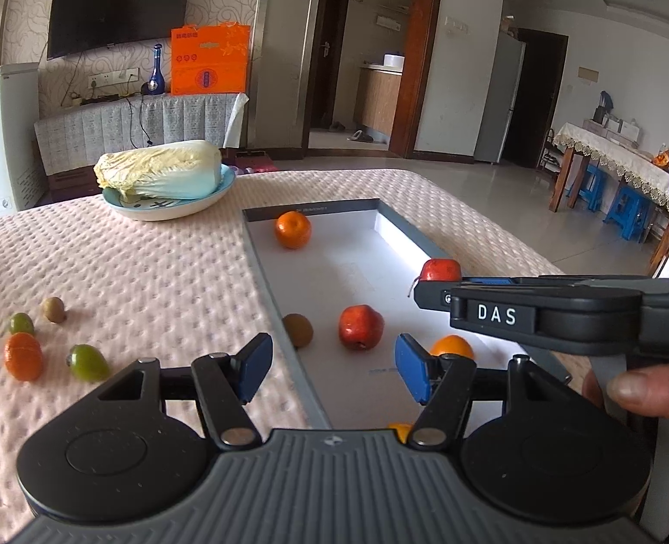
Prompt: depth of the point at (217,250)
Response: 34 cm.

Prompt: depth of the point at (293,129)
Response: 209 cm.

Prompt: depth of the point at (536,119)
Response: 321 cm.

